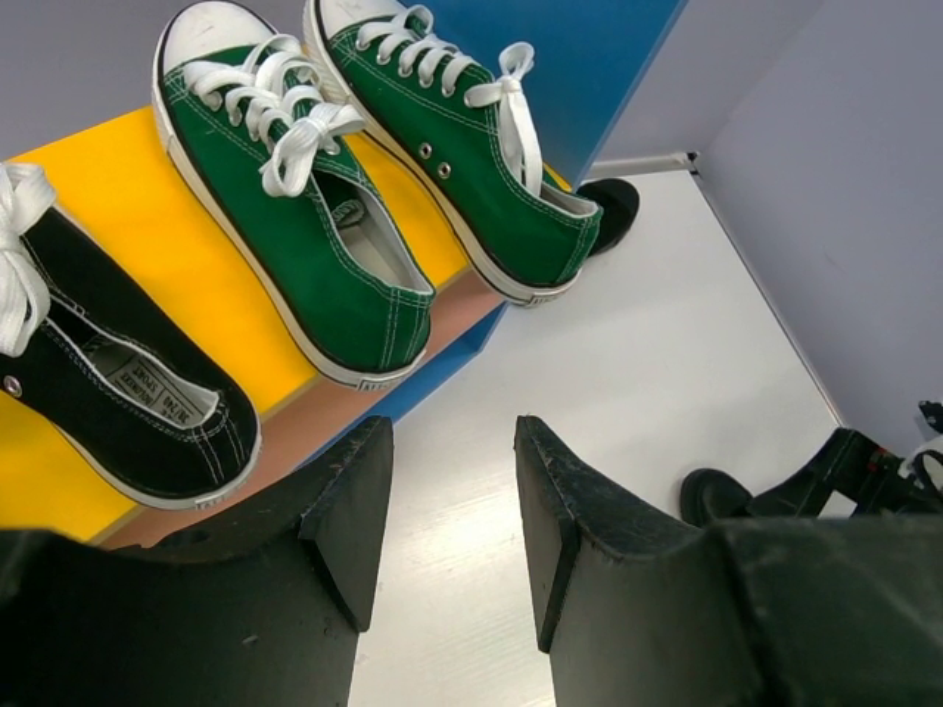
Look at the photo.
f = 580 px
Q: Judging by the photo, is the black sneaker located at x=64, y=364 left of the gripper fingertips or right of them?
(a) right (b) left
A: b
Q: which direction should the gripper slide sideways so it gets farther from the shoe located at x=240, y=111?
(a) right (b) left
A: a
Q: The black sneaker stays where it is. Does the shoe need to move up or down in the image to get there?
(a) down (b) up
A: a
